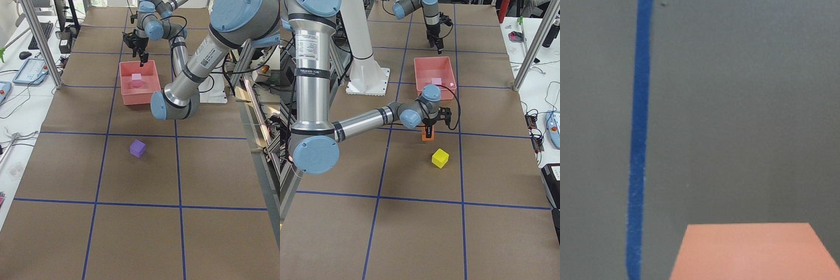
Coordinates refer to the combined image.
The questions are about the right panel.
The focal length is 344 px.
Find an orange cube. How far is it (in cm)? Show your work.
Pixel: (757, 263)
Edge pixels: (675, 263), (836, 263)
Size in the image = 836 - 675 = 161 px
Actual size ≈ 5.5 cm
Depth = focal length · actual size / size in the image = 344 · 5.5 / 161 = 11.8 cm
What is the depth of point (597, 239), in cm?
21.8
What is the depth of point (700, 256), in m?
0.124
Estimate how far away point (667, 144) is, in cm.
21.3
